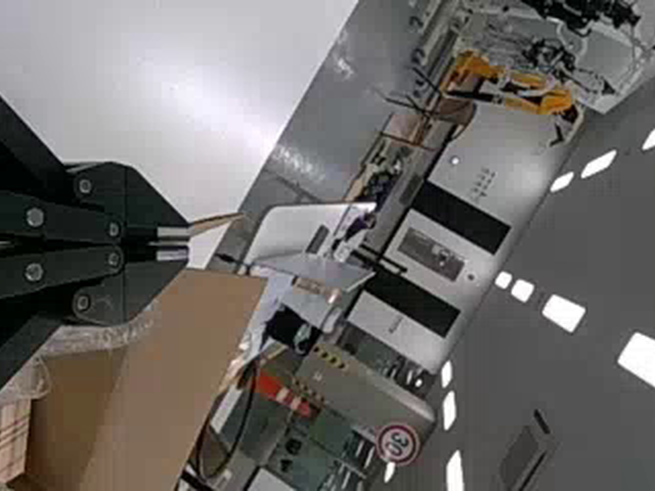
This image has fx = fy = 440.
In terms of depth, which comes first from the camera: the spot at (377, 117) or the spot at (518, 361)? the spot at (377, 117)
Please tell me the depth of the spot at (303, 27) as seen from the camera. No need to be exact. about 0.5 metres
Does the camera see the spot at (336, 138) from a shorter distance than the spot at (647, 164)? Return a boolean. true
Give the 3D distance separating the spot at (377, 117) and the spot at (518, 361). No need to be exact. about 3.6 metres
